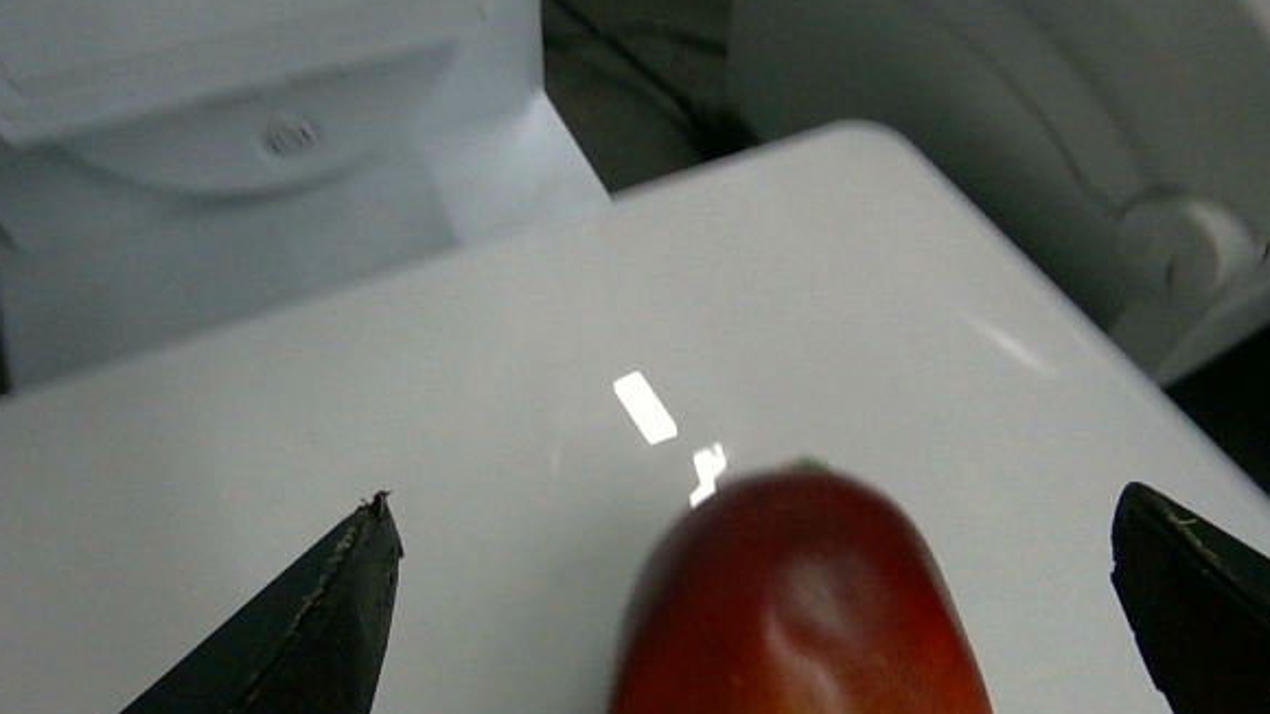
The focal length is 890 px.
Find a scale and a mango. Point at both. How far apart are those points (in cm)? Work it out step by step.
Scale: at (502, 397), depth ≈ 23.3 cm
Mango: at (811, 680), depth ≈ 12.9 cm
Gap in the image plane ≈ 7.3 cm
Depth gap = 23.3 - 12.9 = 10.4 cm
Distance = sqrt(gap in the image plane^2 + depth gap^2) = sqrt(7.3^2 + 10.4^2) = 12.7 cm
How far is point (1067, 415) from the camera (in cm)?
24.2
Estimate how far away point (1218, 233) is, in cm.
24.8
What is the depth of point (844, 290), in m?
0.262
